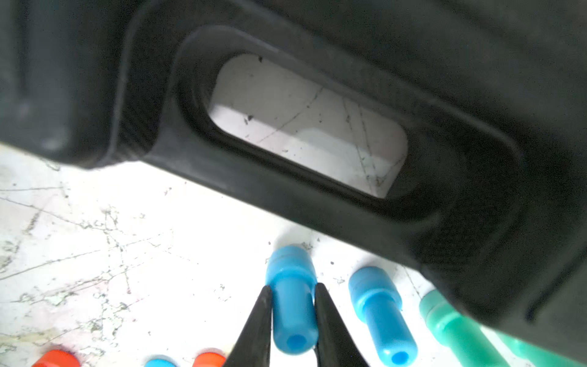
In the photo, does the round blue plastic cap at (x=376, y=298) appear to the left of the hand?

no

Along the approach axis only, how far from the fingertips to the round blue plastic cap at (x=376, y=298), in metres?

0.008

